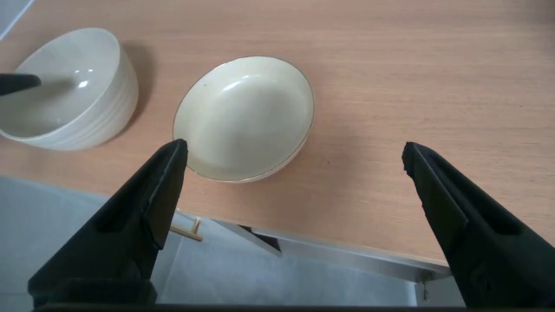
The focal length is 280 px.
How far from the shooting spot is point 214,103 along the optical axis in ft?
1.003

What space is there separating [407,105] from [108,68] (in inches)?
13.07

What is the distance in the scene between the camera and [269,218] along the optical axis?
23.8cm

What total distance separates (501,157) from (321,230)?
155 mm

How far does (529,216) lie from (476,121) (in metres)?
0.084

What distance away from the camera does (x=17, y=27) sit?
1.623 ft

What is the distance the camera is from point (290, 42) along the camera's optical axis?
339 millimetres

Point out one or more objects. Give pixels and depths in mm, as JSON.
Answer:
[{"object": "shallow bowl", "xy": [244, 117], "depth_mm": 295}]

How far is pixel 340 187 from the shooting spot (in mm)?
238

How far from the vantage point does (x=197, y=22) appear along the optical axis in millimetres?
398

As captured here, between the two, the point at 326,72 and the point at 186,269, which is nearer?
the point at 326,72

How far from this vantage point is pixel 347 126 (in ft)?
0.874

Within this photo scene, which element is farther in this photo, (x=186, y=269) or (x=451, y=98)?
(x=186, y=269)

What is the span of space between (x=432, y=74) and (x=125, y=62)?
1.001ft

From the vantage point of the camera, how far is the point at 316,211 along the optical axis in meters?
0.232

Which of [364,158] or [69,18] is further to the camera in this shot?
[69,18]

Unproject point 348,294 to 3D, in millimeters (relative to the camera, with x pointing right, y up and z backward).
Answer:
(227, -443, -895)

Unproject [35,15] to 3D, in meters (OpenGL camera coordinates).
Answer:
(-0.429, 0.249, -0.505)
